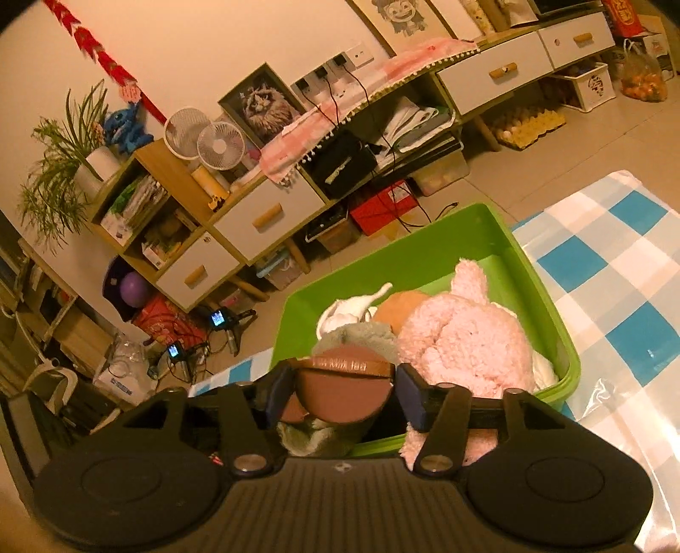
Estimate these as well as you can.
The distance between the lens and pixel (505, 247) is 24.9 centimeters.
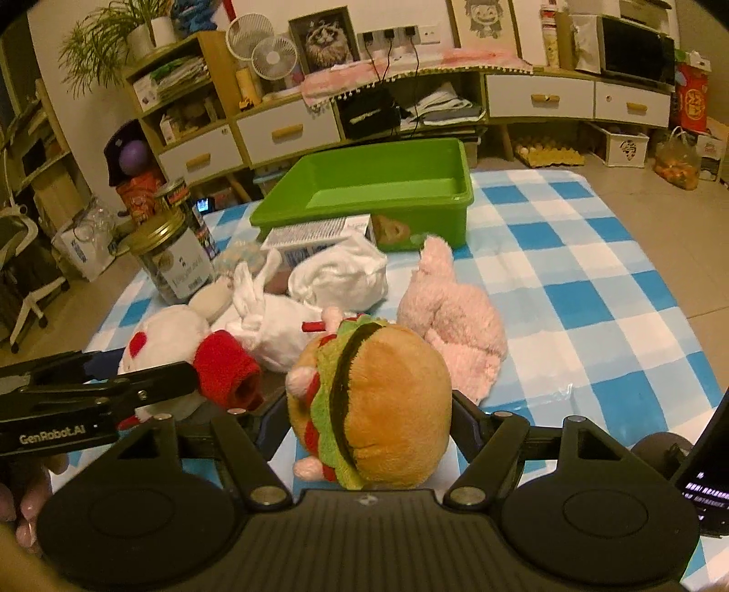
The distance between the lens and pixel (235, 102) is 105.4 centimeters.
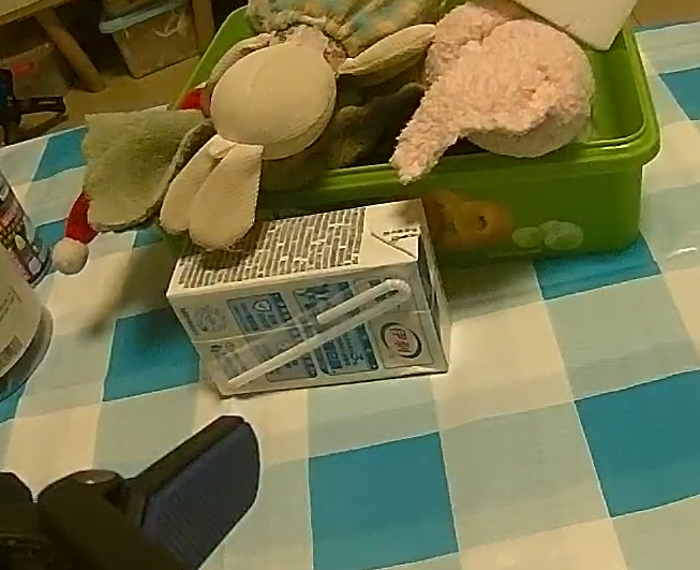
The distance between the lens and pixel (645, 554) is 25.0 centimeters.
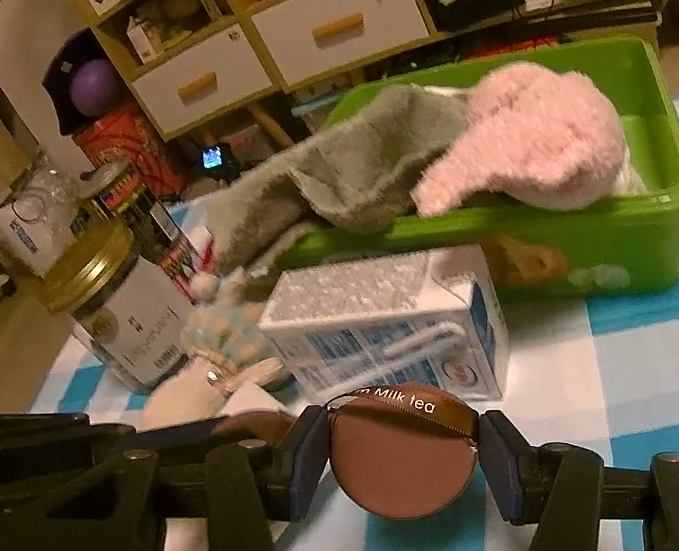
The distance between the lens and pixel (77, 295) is 30.9 centimeters.
